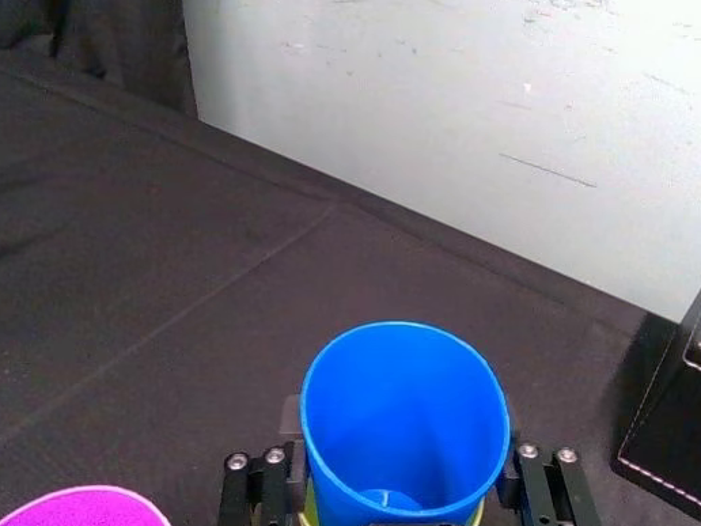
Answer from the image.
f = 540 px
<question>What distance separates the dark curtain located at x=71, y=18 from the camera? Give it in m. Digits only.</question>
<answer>0.754</answer>
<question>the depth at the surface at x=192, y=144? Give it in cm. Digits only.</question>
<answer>54.3</answer>
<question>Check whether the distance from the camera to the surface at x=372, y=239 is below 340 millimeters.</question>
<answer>No.</answer>
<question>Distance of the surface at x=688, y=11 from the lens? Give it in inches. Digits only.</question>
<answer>19.3</answer>
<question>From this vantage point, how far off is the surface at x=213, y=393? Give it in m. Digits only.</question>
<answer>0.299</answer>
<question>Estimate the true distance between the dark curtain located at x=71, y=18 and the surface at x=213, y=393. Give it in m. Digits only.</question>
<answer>0.686</answer>
